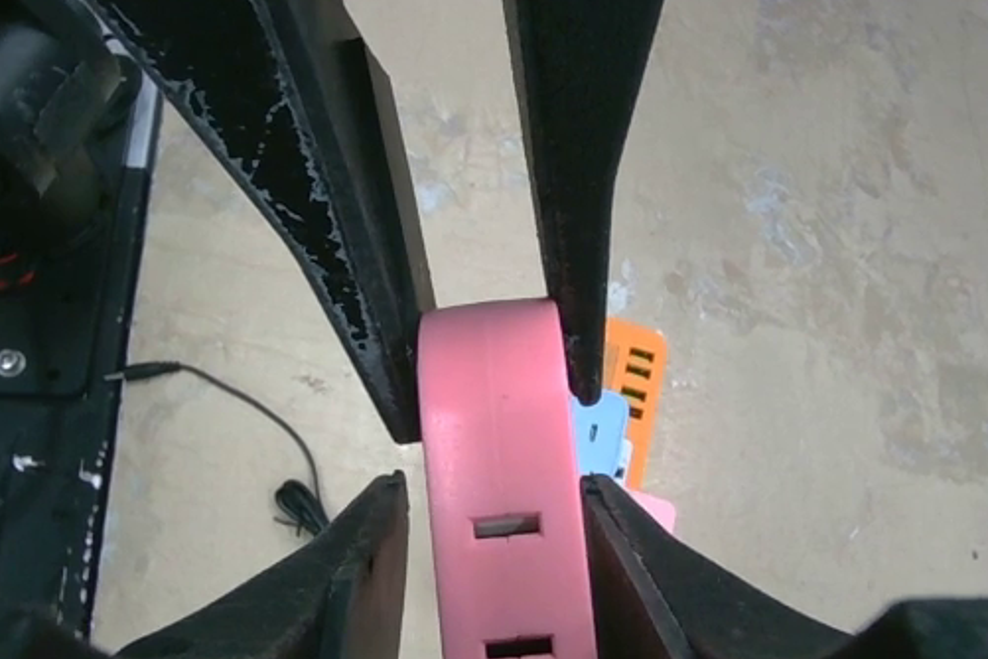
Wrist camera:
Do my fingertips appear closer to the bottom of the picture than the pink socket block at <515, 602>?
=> No.
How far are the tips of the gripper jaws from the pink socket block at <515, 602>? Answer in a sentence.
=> The distance separating the pink socket block at <515, 602> from the fingertips is 5.6 centimeters.
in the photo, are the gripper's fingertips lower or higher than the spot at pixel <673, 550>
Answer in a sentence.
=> In the photo, the gripper's fingertips appear higher than the spot at pixel <673, 550>.
